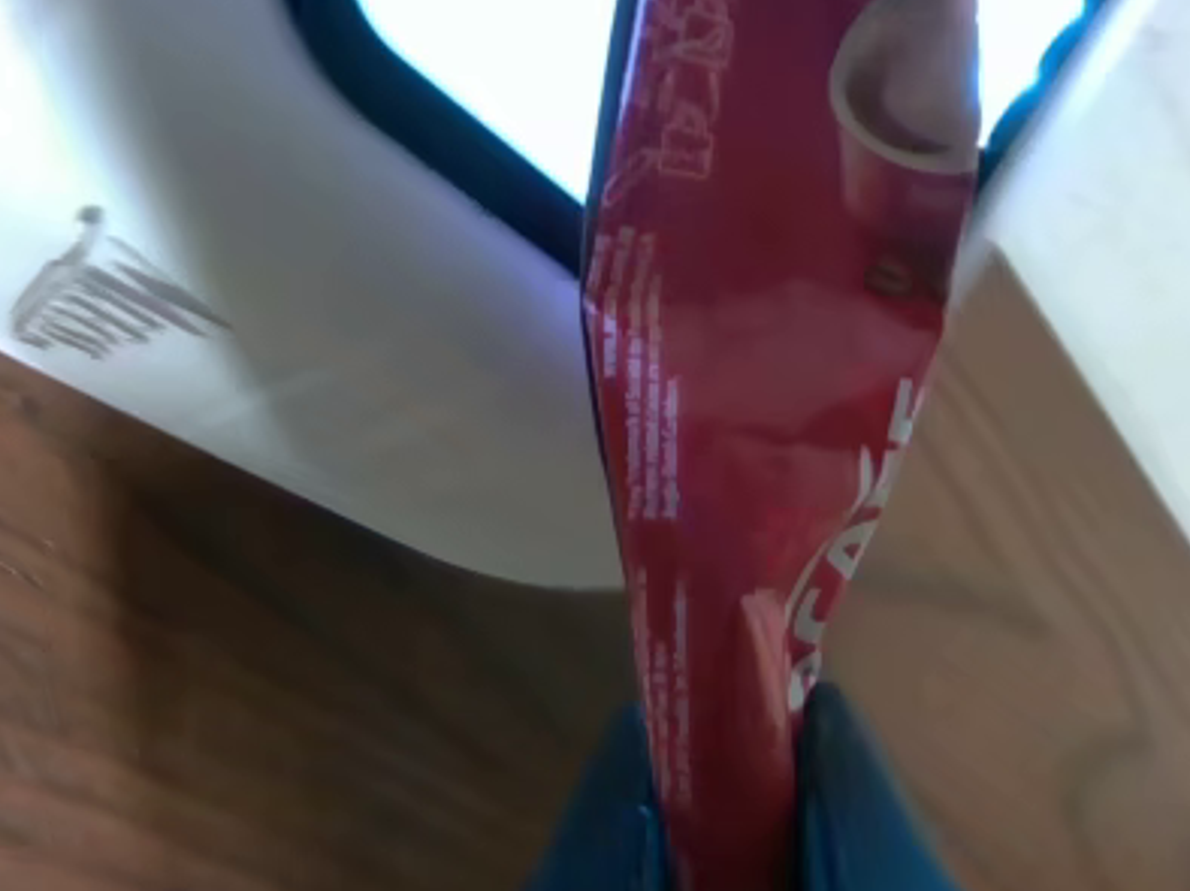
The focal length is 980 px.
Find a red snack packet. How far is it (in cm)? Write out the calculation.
Location: (783, 200)
Edge pixels: (596, 372), (907, 436)
Apparent span = √((907 − 596)² + (436 − 372)²) = 318 px
Actual span ≈ 2.3 cm
Distance from the camera = focal length × actual span / apparent span = 980 × 2.3 / 318 = 7.1 cm
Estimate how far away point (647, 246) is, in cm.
6.7
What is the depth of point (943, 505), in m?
0.236
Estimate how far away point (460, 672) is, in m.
0.152
